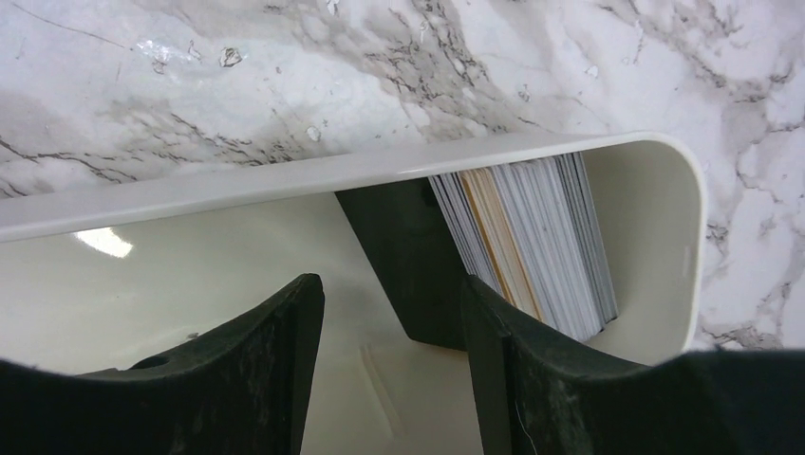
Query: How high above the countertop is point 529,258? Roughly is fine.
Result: It's 5 cm up.
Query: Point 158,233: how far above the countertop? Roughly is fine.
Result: It's 0 cm up.
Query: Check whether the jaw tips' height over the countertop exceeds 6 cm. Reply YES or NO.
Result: NO
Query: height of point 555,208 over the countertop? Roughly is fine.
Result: It's 5 cm up.
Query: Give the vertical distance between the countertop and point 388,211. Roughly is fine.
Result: Its height is 3 cm.
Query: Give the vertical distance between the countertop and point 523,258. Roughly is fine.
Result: Its height is 5 cm.
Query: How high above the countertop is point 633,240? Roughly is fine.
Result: It's 5 cm up.
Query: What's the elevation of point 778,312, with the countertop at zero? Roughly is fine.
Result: Its height is 0 cm.
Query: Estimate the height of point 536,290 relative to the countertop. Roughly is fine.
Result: It's 5 cm up.
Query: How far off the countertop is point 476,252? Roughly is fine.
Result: It's 5 cm up.
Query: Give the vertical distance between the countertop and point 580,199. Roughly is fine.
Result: It's 5 cm up.
